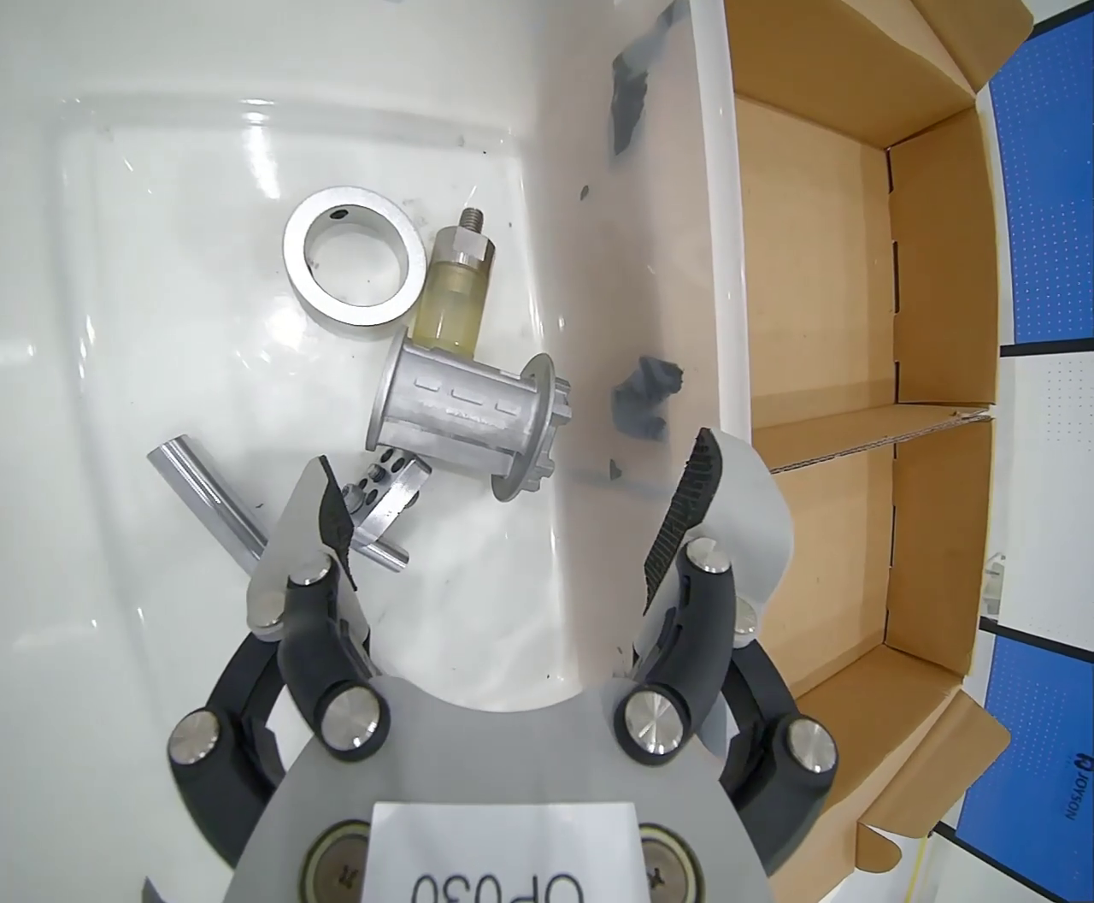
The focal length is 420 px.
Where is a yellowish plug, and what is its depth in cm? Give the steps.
Position in the image: (452, 290)
Endpoints: (427, 271), (487, 288)
Apparent size = sqrt((487 - 427)**2 + (288 - 271)**2) = 62 px
Actual size ~ 2.3 cm
Distance = focal length * actual size / apparent size = 420 * 2.3 / 62 = 15.6 cm
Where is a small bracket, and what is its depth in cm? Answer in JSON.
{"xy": [389, 492], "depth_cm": 14.7}
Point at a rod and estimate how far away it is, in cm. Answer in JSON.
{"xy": [203, 492], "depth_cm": 13.8}
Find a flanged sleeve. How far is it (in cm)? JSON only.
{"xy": [467, 414], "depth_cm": 14.0}
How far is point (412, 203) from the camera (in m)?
0.164
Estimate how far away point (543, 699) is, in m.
0.206
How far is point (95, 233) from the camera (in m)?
0.129
